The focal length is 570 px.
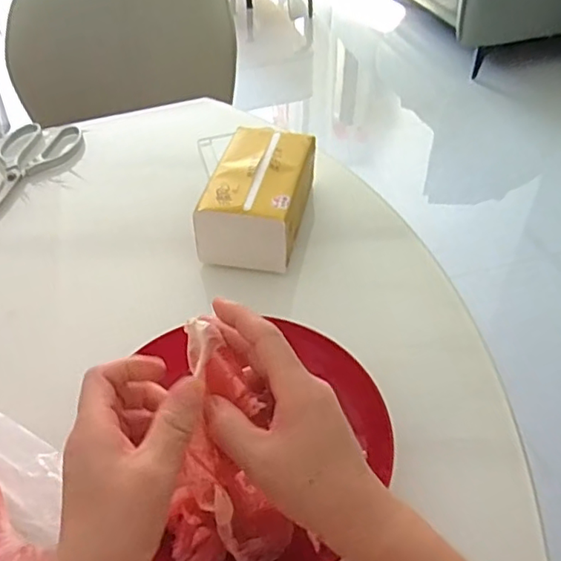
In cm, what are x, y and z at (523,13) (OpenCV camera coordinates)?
(75.6, -83.8, 187.4)

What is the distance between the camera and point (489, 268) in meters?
2.417

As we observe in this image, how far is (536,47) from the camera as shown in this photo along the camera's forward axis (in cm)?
195.5

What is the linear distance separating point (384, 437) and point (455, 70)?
2035 mm

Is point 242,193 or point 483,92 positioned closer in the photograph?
point 242,193

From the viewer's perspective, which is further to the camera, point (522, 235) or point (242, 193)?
point (522, 235)

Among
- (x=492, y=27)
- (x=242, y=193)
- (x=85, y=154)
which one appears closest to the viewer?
(x=242, y=193)

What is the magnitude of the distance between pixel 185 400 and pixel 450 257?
2.381 m

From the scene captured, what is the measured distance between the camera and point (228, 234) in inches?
20.38

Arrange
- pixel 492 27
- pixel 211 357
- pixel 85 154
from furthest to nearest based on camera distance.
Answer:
pixel 492 27
pixel 85 154
pixel 211 357

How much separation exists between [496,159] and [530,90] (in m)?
0.273

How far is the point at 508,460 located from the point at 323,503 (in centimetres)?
17.9

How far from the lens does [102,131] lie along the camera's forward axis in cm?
71.3

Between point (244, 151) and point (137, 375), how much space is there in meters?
0.306

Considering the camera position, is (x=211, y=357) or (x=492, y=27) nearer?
(x=211, y=357)

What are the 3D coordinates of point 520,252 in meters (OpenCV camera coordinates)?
(0.912, -0.106, 2.284)

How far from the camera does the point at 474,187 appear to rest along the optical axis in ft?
7.571

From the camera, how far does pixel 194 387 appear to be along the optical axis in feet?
0.988

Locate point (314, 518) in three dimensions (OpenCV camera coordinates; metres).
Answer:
(0.016, 0.119, 0.287)

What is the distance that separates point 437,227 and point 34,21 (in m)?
1.865

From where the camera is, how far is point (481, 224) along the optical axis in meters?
2.368

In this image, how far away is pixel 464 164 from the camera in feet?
7.522

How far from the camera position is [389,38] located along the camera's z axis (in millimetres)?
2559
